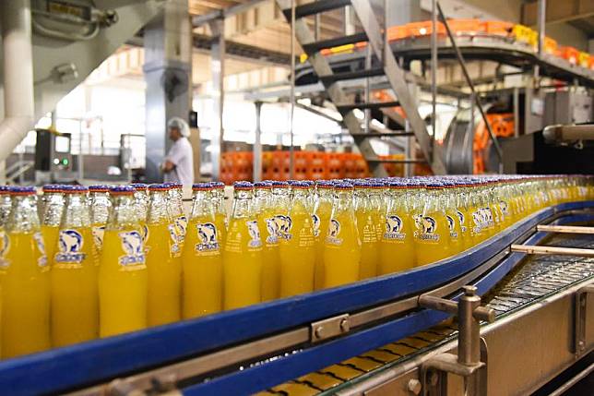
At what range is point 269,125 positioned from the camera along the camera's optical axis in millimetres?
21094

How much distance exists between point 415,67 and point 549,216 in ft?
22.6

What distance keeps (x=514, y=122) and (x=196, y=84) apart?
12.8m

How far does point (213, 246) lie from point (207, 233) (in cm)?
3

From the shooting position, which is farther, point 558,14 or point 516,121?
point 558,14

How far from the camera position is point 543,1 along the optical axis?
5.65 metres

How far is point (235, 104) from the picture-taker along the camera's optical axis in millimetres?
20828

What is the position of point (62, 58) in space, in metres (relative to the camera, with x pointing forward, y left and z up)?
(3.39, 1.50, 0.89)

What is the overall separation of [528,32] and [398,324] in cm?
604

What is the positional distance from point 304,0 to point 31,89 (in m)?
5.54

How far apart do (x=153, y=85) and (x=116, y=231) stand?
16.1 feet

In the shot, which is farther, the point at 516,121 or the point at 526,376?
the point at 516,121

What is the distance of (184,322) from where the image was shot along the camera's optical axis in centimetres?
67

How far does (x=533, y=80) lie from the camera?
6.62 metres

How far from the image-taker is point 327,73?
191 inches

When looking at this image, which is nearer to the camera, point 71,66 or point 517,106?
point 71,66

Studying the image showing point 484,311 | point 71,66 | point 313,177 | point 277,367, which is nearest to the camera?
point 277,367

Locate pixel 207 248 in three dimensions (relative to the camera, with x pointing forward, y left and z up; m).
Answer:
(1.04, 0.18, -0.10)

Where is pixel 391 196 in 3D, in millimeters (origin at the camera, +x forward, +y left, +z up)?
(1360, -243, 5)

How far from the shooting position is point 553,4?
9281 millimetres

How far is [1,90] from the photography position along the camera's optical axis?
119 inches

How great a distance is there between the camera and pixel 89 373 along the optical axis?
1.90 ft

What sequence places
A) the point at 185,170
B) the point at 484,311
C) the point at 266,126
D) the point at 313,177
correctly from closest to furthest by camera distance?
the point at 484,311
the point at 185,170
the point at 313,177
the point at 266,126
